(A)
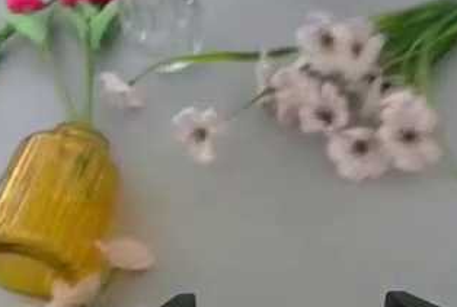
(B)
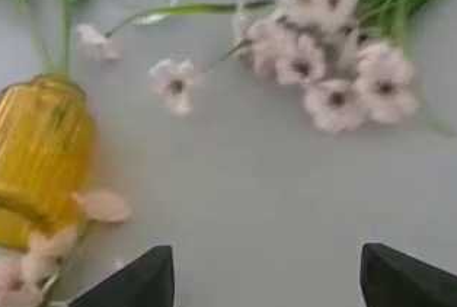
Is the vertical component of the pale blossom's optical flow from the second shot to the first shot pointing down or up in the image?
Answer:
Down.
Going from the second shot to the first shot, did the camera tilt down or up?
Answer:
Up.
